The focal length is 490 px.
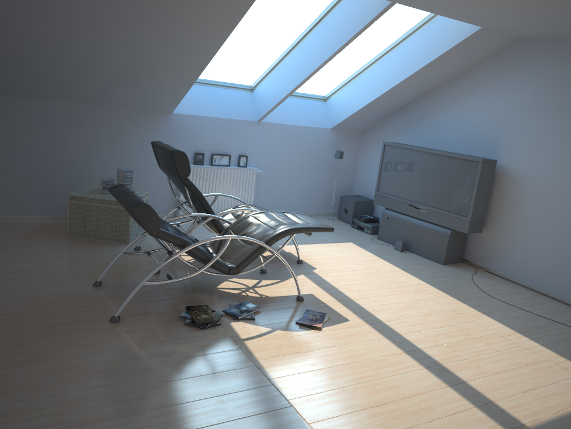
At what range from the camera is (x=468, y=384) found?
358 centimetres

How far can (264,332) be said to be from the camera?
4.00m

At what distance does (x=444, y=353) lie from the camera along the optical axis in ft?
13.2

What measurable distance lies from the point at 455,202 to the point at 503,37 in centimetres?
208

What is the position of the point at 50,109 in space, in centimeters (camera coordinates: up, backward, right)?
(130, -613, -292)

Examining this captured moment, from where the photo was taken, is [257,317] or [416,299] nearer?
[257,317]

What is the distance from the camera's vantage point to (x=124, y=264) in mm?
5125

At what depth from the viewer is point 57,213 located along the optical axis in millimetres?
6471

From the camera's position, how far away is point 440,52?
6.24 metres

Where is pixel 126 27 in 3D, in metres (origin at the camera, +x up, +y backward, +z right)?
(1.84, -4.85, -1.56)

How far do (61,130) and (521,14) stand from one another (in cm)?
541

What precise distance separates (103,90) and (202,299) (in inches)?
123

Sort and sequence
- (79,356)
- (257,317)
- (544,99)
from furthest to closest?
(544,99) → (257,317) → (79,356)

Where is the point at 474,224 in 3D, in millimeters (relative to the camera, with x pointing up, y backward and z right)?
(-131, -6284, 2398)

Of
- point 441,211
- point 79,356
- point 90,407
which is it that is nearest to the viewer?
point 90,407

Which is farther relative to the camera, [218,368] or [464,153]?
[464,153]

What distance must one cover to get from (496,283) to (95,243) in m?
4.79

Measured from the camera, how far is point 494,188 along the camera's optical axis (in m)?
6.37

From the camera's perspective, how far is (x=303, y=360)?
3628mm

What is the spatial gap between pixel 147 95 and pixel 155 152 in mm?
1291

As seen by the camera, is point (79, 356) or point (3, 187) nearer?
point (79, 356)

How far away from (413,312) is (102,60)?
4199 millimetres

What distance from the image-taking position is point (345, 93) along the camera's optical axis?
7.94m
